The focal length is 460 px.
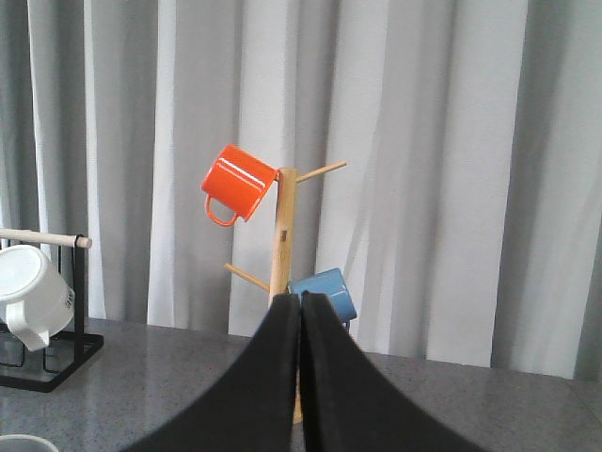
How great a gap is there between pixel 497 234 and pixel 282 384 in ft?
2.156

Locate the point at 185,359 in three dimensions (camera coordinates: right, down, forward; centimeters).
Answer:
(-16.1, 20.7, 67.0)

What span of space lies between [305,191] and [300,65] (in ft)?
0.618

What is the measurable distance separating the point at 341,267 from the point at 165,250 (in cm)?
28.1

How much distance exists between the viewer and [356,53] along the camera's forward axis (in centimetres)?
64.0

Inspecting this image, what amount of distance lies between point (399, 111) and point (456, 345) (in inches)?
14.50

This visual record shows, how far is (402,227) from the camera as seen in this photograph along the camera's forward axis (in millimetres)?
703

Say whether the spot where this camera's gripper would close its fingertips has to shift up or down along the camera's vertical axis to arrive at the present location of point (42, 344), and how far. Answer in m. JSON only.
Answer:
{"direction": "down", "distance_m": 0.122}

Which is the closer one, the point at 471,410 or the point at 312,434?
the point at 312,434

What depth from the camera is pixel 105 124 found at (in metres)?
0.704

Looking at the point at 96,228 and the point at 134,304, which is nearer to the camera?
the point at 96,228

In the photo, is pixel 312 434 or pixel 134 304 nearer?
pixel 312 434

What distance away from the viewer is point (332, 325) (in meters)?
0.097

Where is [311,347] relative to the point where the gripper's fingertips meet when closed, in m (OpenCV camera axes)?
(0.000, -0.007, -0.027)

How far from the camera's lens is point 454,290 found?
0.707 meters

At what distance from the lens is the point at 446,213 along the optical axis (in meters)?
0.687

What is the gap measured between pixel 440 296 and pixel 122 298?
0.521 metres

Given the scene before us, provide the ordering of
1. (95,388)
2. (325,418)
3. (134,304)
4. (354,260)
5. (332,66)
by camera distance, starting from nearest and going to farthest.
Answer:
(325,418) < (95,388) < (332,66) < (354,260) < (134,304)

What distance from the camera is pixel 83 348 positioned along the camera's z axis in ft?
2.122

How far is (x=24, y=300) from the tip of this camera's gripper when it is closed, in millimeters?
513

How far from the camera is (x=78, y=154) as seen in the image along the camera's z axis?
73.5 centimetres

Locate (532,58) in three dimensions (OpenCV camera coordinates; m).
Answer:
(0.324, -0.215, 0.645)

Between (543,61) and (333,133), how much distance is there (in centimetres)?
30.0

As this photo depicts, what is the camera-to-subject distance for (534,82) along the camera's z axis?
65.0cm

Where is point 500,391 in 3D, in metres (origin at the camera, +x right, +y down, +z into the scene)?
(0.283, 0.245, 0.651)

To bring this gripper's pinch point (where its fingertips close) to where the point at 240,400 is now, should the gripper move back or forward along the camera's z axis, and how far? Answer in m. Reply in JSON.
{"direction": "back", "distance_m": 0.045}

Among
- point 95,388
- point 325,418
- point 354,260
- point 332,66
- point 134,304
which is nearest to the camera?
point 325,418
